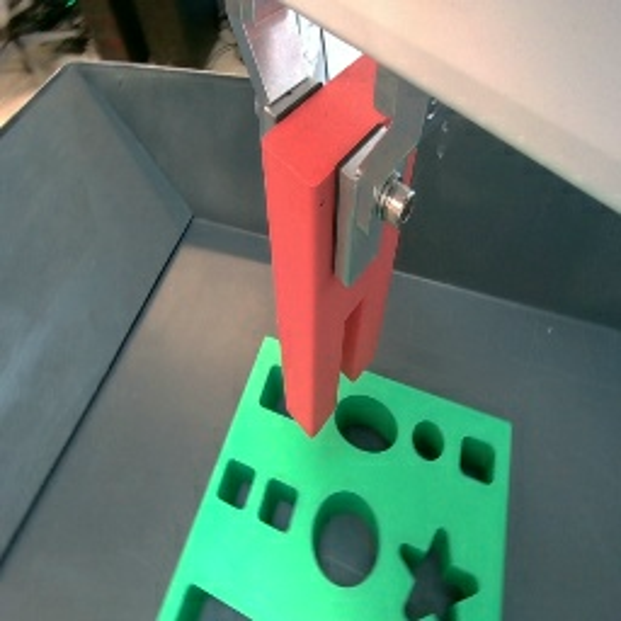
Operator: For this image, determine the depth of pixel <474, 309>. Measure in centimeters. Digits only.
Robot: 43.0
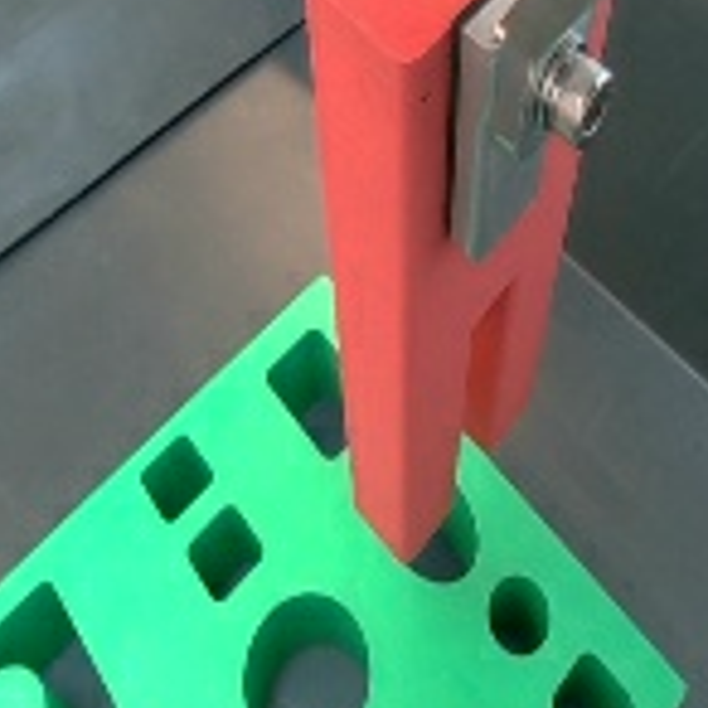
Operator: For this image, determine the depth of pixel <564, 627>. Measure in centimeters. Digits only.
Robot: 32.0
